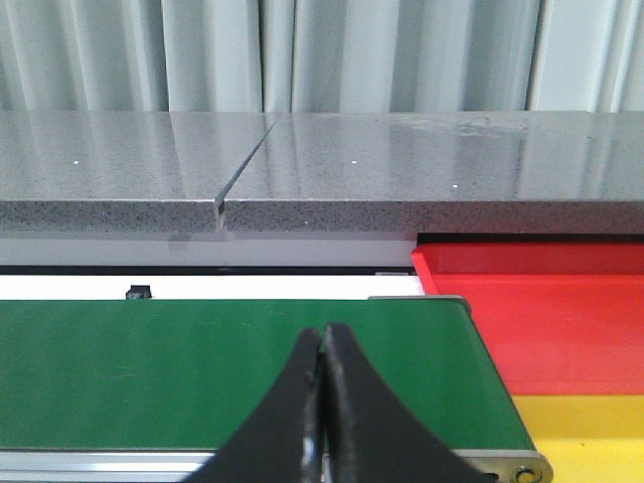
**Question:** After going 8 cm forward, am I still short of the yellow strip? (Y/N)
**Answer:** Y.

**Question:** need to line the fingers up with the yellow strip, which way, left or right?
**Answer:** Right.

